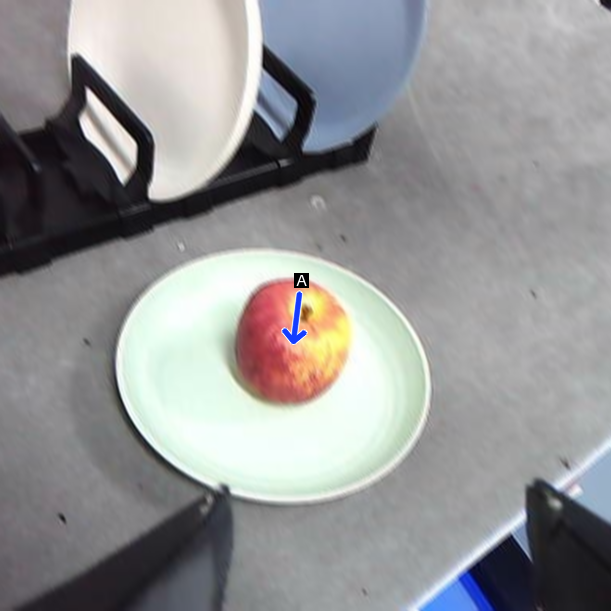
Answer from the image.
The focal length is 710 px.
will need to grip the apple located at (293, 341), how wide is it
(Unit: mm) 73 mm.
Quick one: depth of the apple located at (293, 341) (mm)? 423 mm.
